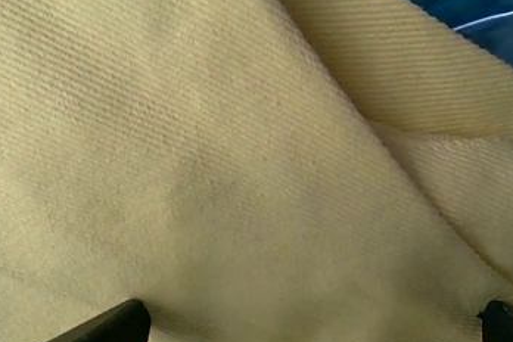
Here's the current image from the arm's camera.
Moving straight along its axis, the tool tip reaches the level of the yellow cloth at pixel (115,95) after 2 centimetres.
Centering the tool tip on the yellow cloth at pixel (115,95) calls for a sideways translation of 4 centimetres left.
